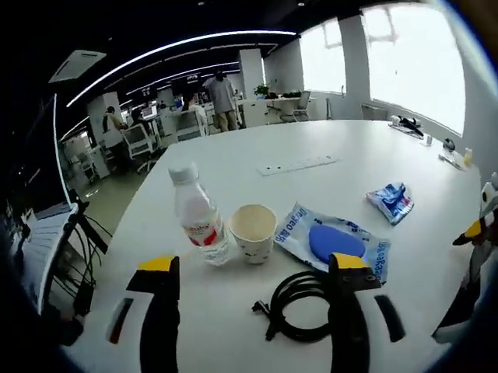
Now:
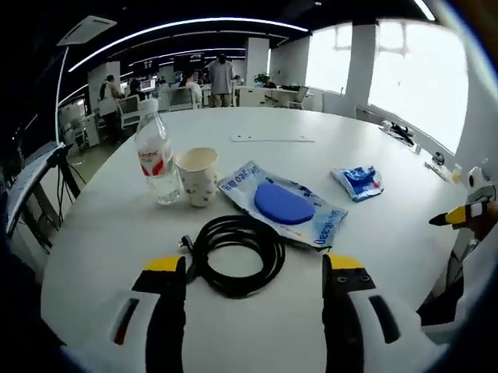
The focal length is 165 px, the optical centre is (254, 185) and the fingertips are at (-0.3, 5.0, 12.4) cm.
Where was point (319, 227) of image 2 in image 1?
[372, 263]
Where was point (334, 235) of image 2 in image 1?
[387, 270]
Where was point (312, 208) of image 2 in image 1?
[362, 244]
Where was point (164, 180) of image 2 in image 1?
[217, 246]
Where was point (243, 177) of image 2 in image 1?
[294, 223]
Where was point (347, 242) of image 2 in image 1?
[396, 273]
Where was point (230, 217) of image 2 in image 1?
[298, 274]
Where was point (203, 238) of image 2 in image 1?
[277, 301]
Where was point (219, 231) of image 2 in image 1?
[291, 290]
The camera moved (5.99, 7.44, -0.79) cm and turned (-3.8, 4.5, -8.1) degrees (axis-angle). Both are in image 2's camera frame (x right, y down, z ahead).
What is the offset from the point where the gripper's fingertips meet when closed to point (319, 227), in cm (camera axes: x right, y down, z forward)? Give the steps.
Same point in image 1: (372, 263)
Lens distortion: too large to triangulate
Estimated depth ≈ 22.3 cm
Right of the camera ≈ 9.6 cm
Down from the camera ≈ 6.2 cm
Offset = (right, down, depth) - fingertips = (9.6, 6.2, 22.3) - (-0.3, 5.0, 12.4) = (9.9, 1.2, 9.9) cm
Between the fingers? no
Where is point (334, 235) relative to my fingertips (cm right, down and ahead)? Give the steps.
Same point in image 1: (387, 270)
Lens distortion: too large to triangulate
Estimated depth ≈ 18.9 cm
Right of the camera ≈ 10.4 cm
Down from the camera ≈ 6.5 cm
Offset = (right, down, depth) - fingertips = (10.4, 6.5, 18.9) - (-0.3, 5.0, 12.4) = (10.7, 1.5, 6.5) cm
Between the fingers? no
